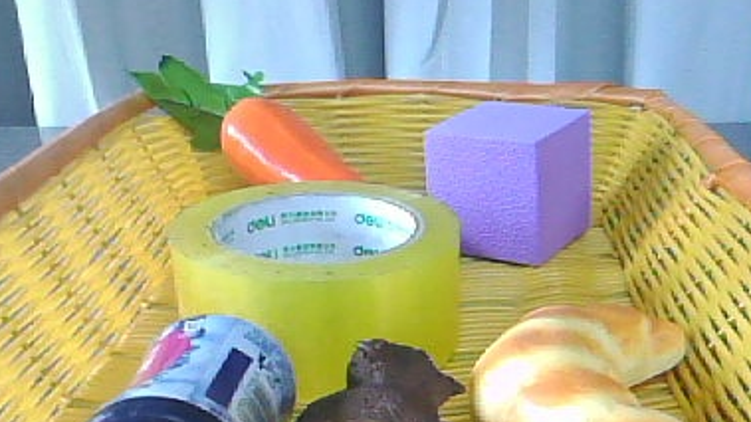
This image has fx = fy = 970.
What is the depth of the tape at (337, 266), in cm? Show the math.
Real size ≈ 10.1 cm
Edges: (177, 292), (456, 292)
Apparent size = 456 - 177 = 279 px
Distance = focal length · real size / apparent size = 970 · 10.1 / 279 = 35.1 cm
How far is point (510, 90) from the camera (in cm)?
54.5
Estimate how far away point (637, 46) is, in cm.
72.3
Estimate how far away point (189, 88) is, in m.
0.511
